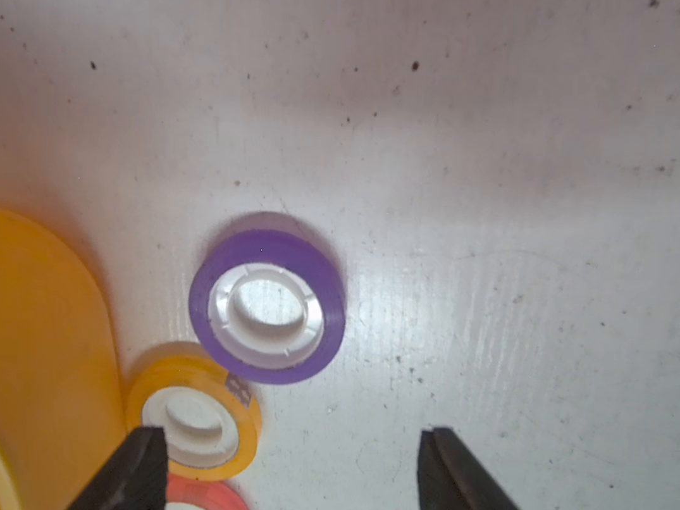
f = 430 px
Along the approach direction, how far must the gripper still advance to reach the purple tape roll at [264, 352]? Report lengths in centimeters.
roughly 5.3cm
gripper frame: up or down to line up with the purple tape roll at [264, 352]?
down
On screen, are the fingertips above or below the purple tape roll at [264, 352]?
below
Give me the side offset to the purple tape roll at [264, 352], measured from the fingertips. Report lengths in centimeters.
1.6cm to the left
